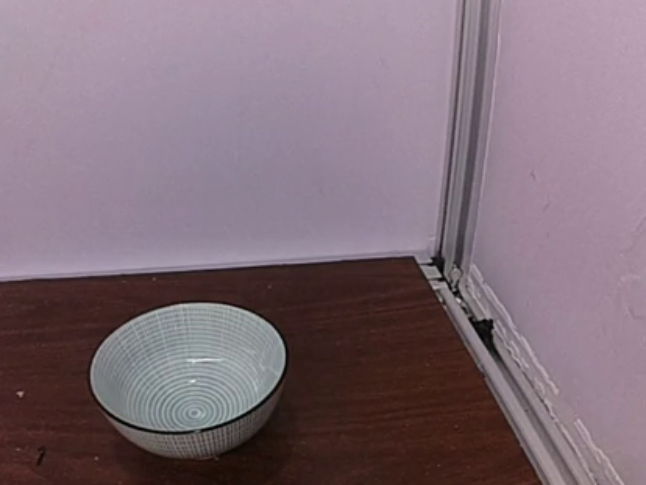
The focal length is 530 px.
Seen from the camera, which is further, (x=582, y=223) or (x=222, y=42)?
(x=222, y=42)

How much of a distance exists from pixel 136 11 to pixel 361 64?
0.191 meters

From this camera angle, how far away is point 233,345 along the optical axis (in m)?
0.314

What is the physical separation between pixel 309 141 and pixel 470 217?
0.158 metres

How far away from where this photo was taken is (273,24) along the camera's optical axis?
401 mm

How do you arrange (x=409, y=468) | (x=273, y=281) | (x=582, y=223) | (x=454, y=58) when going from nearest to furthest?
(x=409, y=468) < (x=582, y=223) < (x=454, y=58) < (x=273, y=281)

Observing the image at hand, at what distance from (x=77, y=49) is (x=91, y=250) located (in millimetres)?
185

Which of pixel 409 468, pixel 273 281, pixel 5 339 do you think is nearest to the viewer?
pixel 409 468

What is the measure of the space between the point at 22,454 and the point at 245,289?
0.772 feet

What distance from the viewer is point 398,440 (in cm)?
30.5

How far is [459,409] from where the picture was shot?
329mm

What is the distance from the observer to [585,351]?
0.317m

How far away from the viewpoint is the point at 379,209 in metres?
0.483

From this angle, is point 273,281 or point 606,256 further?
point 273,281

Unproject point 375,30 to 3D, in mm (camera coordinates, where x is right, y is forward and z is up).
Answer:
(42, 411, 175)

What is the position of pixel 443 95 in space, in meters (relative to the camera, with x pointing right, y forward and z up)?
(0.104, 0.441, 0.128)

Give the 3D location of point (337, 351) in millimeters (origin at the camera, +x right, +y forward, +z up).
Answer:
(11, 382, -80)

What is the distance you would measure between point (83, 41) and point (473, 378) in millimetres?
402

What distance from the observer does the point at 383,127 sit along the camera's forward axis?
44.9 cm

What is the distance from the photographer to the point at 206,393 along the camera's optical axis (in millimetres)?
305

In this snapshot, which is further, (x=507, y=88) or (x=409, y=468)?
(x=507, y=88)

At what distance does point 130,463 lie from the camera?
281 millimetres

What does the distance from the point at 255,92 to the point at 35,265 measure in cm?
27.1
